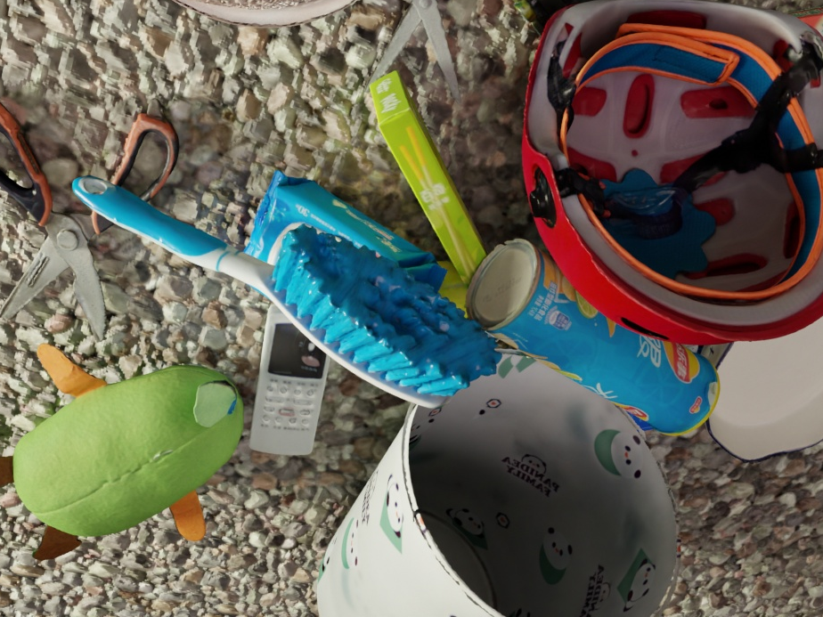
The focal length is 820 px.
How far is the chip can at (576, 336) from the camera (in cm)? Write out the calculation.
Edge pixels: (477, 267), (706, 420)
True span across the view ≈ 20.4 cm
Apparent span = √((706 − 477)² + (420 − 267)²) = 275 px
Depth = focal length × true span / apparent span = 820 × 20.4 / 275 = 60.8 cm
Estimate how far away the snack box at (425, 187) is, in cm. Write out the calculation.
Edge pixels: (377, 78), (474, 271)
True span across the view ≈ 15.7 cm
Apparent span = √((474 − 377)² + (271 − 78)²) = 216 px
Depth = focal length × true span / apparent span = 820 × 15.7 / 216 = 59.6 cm
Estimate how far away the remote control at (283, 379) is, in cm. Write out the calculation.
Edge pixels: (276, 307), (256, 451)
True span across the view ≈ 12.6 cm
Apparent span = √((276 − 256)² + (451 − 307)²) = 145 px
Depth = focal length × true span / apparent span = 820 × 12.6 / 145 = 71.3 cm
